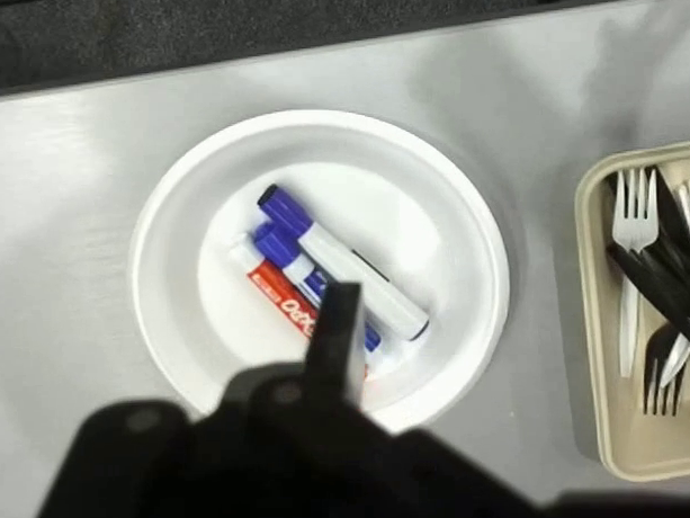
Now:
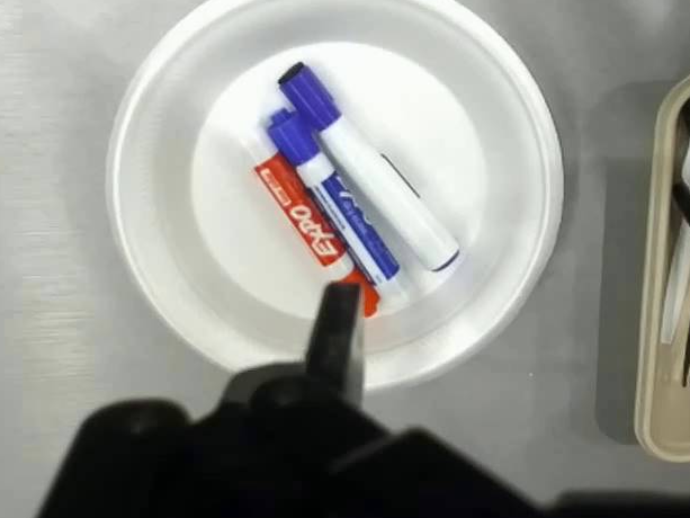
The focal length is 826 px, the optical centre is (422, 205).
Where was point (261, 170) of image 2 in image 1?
[253, 275]
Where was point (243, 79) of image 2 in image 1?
[229, 203]
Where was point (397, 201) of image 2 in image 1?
[370, 286]
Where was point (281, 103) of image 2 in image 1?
[263, 218]
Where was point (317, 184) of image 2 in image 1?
[301, 280]
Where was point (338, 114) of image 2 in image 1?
[310, 222]
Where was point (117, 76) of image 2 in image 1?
[128, 214]
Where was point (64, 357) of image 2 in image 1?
hidden
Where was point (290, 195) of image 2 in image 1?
[280, 292]
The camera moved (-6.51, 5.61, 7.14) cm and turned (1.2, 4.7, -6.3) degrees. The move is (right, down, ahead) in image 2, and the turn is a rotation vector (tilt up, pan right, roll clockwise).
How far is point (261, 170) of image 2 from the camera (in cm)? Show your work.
Match in image 1: (253, 275)
Lens distortion: small
Without the rotation = (253, 275) rotated by (-1.2, -4.7, 6.3) degrees = (173, 271)
Parallax in y = 271 - 170 = 101 px
Pixels from centre = 271 - 205 = 66 px
Depth = (focal length * move down - pixels from centre * move ahead) / parallax = (826 * 5.61 - 66 * 7.14) / 101 = (4633.86 - 471.24) / 101 = 4162.62 / 101 = 41.2 cm
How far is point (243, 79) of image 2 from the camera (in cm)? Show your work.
Match in image 1: (229, 203)
Lens distortion: small
Without the rotation = (229, 203) rotated by (-1.2, -4.7, 6.3) degrees = (157, 195)
Parallax in y = 195 - 79 = 116 px
Pixels from centre = 195 - 205 = -10 px
Depth = (focal length * move down - pixels from centre * move ahead) / parallax = (826 * 5.61 - (-10) * 7.14) / 116 = (4633.86 - (-71.4)) / 116 = 4705.26 / 116 = 40.6 cm
